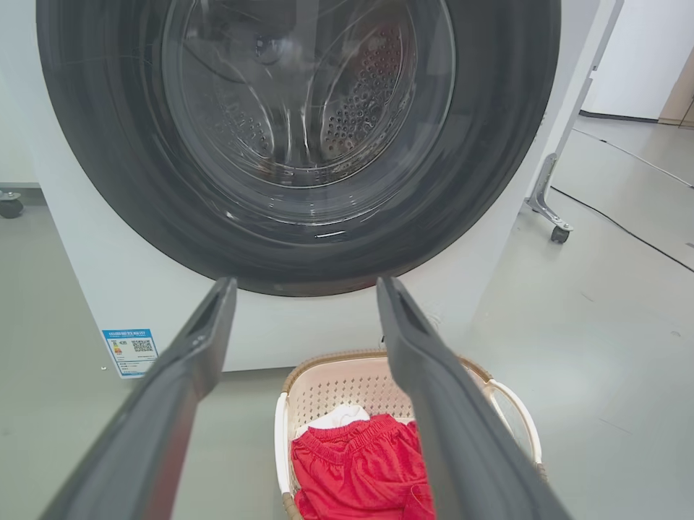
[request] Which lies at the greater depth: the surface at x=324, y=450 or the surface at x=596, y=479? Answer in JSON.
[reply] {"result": "surface at x=596, y=479"}
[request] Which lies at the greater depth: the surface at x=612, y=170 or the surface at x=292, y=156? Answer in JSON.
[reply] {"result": "surface at x=612, y=170"}
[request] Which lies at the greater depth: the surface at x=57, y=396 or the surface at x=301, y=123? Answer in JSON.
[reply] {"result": "surface at x=57, y=396"}
